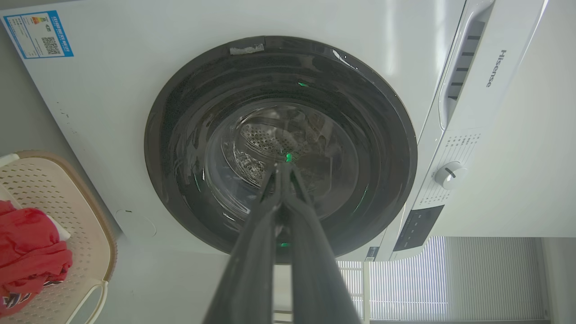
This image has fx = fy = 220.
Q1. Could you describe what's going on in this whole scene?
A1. A front-loading Hisense washing machine fills most of the view, turned on its side in the frame, with its round dark door closed and the gripper's dark fingers pointing at it. At the left is a light-coloured laundry basket with red fabric in it, and at the lower right there is a window area with blinds.

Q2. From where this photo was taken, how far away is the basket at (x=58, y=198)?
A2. In this image, the depth of the basket at (x=58, y=198) is roughly 38.3 cm.

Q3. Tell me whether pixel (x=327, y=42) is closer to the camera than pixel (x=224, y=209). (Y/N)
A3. Y

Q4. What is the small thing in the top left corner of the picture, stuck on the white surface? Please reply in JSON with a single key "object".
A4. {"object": "blue and white label sticker"}

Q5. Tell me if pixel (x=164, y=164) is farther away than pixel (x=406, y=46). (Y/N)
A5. Y

